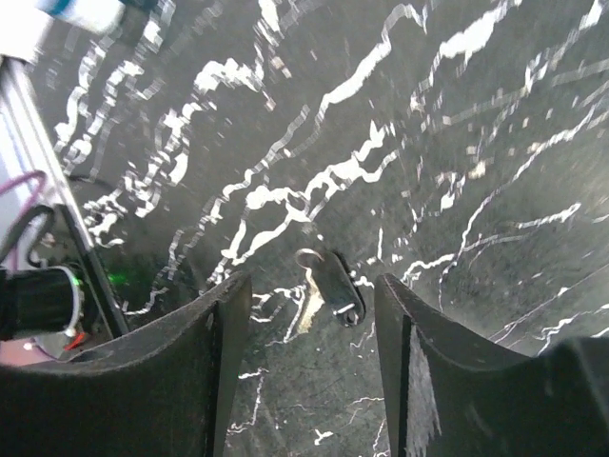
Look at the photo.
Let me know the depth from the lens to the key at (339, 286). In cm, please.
25.0
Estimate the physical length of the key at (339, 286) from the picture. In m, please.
0.053
